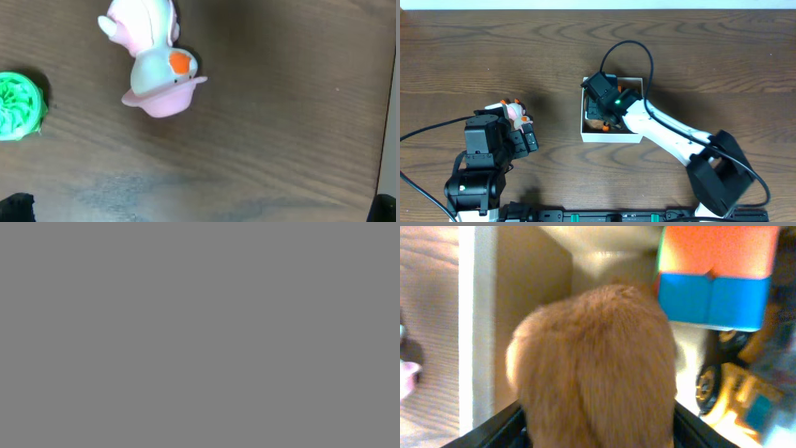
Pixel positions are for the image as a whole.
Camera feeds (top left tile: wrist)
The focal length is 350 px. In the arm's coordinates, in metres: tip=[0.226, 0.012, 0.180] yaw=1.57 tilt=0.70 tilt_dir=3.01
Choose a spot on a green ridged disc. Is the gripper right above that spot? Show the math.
Green ridged disc: pixel (9, 106)
Going straight down, the gripper lands at: (169, 186)
Gap right in the picture ≈ -0.121 m
Gap up in the picture ≈ 0.057 m
Picture right, in the arm's axes = (cos(yaw), sin(yaw)) = (cos(1.57), sin(1.57)) = (0.001, 1.000)
Picture up, in the arm's axes = (-sin(yaw), cos(yaw)) = (-1.000, 0.001)
Move = gap right × picture right + gap up × picture up = -0.121 × (0.001, 1.000) + 0.057 × (-1.000, 0.001) = (-0.057, -0.121) m
Target = tip + move = (0.226, 0.012) + (-0.057, -0.121) = (0.169, -0.109) m
Distance to move = √((-0.057)² + (-0.121)²) = 0.134 m
Lined up (within 0.02 m)? 0.134 ≥ 0.02, so no
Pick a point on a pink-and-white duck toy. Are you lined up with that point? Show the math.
Pink-and-white duck toy: pixel (149, 41)
Going straight down, the gripper lands at: (169, 186)
Gap right in the picture ≈ -0.019 m
Gap up in the picture ≈ 0.106 m
Picture right, in the arm's axes = (cos(yaw), sin(yaw)) = (cos(1.57), sin(1.57)) = (0.001, 1.000)
Picture up, in the arm's axes = (-sin(yaw), cos(yaw)) = (-1.000, 0.001)
Move = gap right × picture right + gap up × picture up = -0.019 × (0.001, 1.000) + 0.106 × (-1.000, 0.001) = (-0.106, -0.019) m
Target = tip + move = (0.226, 0.012) + (-0.106, -0.019) = (0.120, -0.007) m
Distance to move = √((-0.106)² + (-0.019)²) = 0.108 m
Lined up (within 0.02 m)? 0.108 ≥ 0.02, so no
